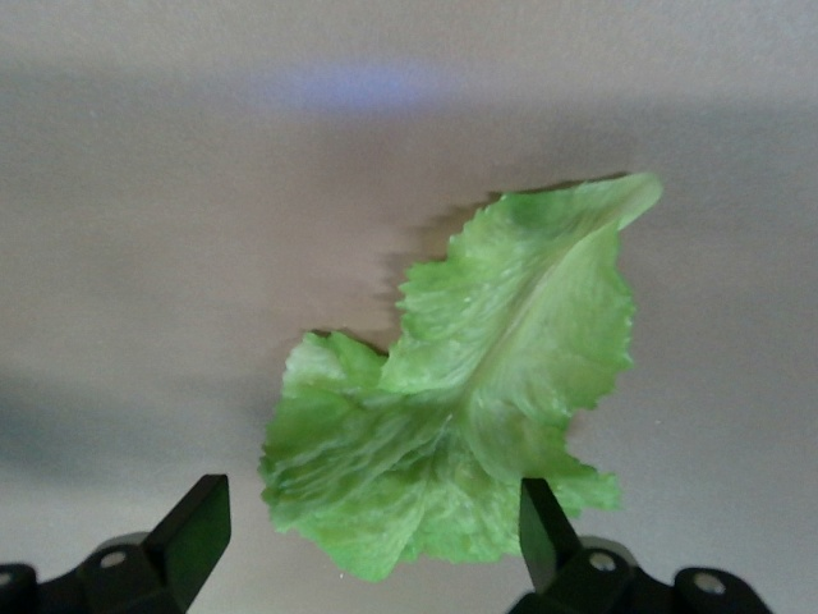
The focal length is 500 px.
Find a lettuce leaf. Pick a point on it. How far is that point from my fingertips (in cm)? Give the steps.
Where the fingertips would meet: pixel (379, 489), depth ≈ 16.4 cm
Lettuce leaf: pixel (396, 459), depth ≈ 15.3 cm
Forward = object depth - fingertip depth = 15.3 - 16.4 = -1.1 cm
Right of the fingertips ≈ 0.6 cm
Down from the fingertips ≈ -1.3 cm
Total distance = √(forward² + right² + down²) = √((-1.1)² + 0.6² + (-1.3)²) = 1.8 cm
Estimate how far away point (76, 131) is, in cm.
12.6
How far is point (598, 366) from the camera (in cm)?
14.0
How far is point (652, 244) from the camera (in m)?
0.140
